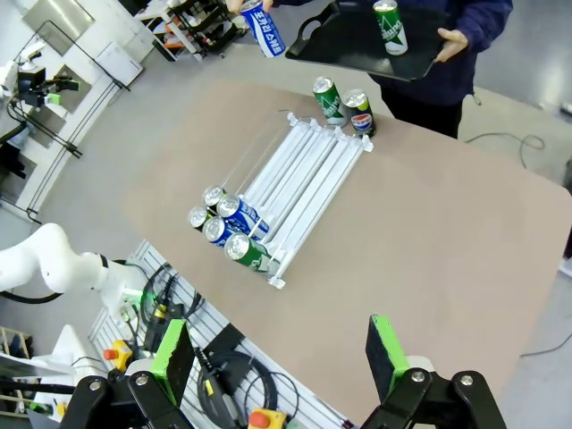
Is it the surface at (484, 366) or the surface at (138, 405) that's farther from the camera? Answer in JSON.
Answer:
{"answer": "surface at (484, 366)"}
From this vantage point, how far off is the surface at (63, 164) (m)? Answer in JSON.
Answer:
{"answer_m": 3.7}
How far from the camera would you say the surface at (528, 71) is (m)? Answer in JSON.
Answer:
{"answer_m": 1.5}
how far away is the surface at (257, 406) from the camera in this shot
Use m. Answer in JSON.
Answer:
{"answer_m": 0.7}
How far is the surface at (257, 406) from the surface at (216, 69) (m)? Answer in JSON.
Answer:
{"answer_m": 2.9}
